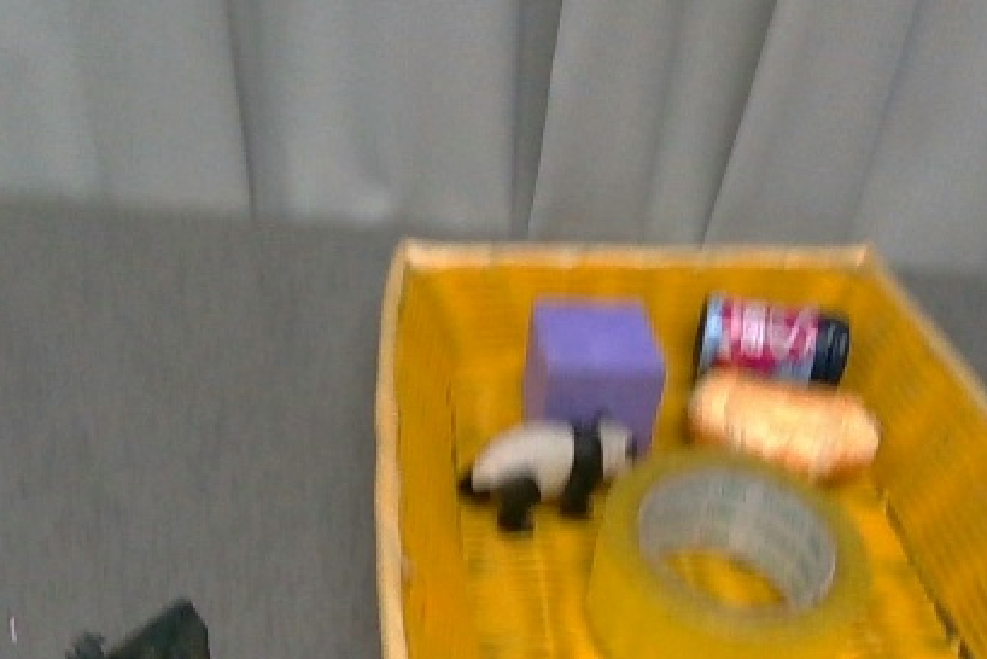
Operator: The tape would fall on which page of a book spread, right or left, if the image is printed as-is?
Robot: Right
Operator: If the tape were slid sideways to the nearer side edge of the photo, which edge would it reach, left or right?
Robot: Right
